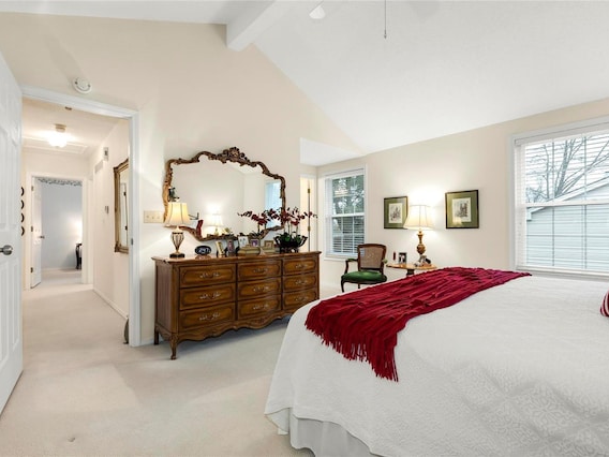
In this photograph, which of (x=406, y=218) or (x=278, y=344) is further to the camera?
(x=406, y=218)

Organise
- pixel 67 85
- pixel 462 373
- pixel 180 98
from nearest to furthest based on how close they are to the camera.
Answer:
pixel 462 373
pixel 67 85
pixel 180 98

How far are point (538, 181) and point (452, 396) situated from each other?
358 cm

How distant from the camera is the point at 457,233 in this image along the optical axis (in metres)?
4.36

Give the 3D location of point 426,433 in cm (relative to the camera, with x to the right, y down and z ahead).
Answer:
(41, 70, 115)

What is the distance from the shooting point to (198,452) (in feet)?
5.41

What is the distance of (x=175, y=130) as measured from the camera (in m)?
3.40

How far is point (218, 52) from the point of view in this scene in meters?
3.67

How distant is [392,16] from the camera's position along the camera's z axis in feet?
10.4

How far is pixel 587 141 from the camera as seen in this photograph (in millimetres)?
3442

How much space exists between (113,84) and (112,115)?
27 centimetres

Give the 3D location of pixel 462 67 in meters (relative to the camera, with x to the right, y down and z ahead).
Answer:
(1.59, -1.62, 3.40)

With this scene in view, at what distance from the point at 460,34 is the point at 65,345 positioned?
462cm

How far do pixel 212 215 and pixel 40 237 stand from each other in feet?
17.2

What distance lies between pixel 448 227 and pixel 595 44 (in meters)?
2.29

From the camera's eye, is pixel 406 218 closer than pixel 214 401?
No

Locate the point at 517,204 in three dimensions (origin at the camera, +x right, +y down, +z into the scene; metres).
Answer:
(2.44, -0.28, 3.86)

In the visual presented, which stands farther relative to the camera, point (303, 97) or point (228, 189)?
point (303, 97)

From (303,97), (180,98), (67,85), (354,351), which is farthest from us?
(303,97)

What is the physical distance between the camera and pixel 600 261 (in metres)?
3.36

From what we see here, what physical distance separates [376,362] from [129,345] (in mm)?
2711

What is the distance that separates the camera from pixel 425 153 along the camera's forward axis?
4.67 m

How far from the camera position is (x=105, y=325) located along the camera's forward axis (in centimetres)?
380
